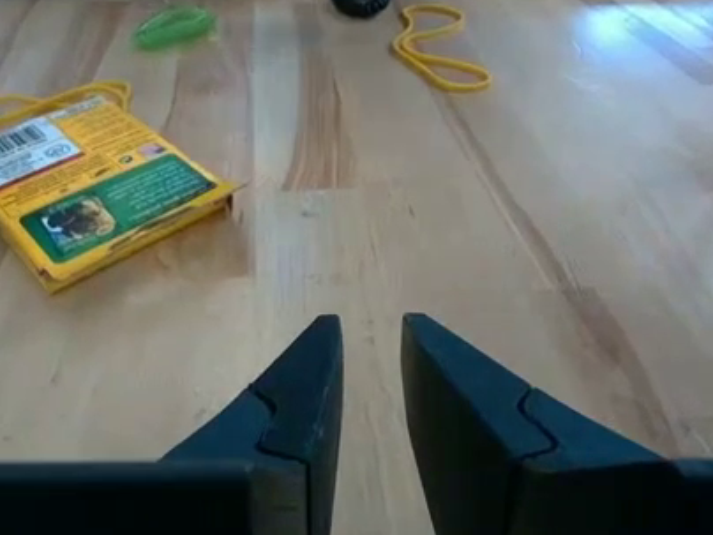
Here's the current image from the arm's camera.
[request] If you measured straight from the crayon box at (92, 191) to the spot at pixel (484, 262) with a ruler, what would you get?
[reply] 0.142 m.
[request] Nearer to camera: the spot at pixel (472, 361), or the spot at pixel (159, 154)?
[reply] The spot at pixel (472, 361).
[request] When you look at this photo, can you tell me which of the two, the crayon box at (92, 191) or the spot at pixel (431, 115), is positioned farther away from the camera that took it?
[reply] The spot at pixel (431, 115).
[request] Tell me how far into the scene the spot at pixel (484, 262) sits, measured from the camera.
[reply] 0.201 m.
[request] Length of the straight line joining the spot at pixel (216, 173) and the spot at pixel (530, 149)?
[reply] 0.138 m.
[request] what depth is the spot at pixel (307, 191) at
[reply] 0.229 m.
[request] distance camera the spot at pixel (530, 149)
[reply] 0.259 m.
